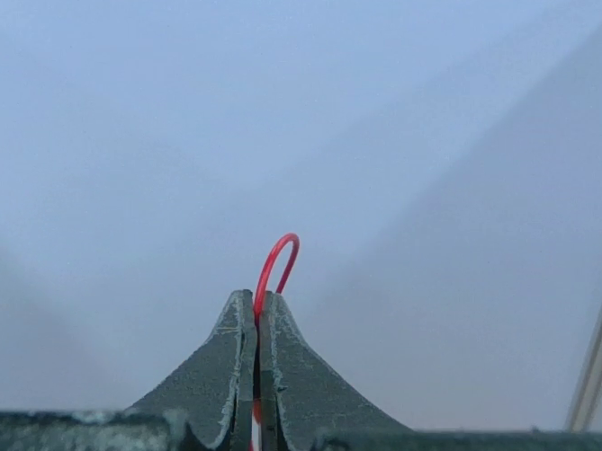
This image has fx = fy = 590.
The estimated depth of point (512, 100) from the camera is 0.809 m.
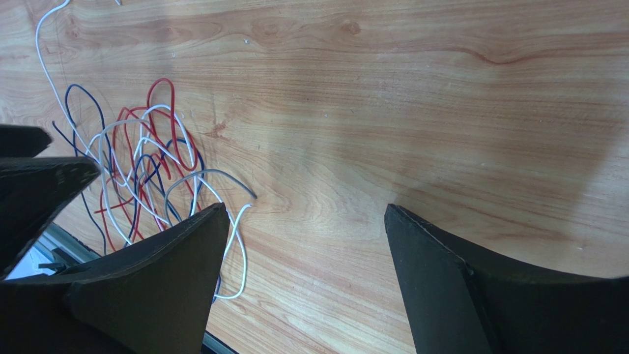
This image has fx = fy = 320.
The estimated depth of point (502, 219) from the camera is 0.125 m.
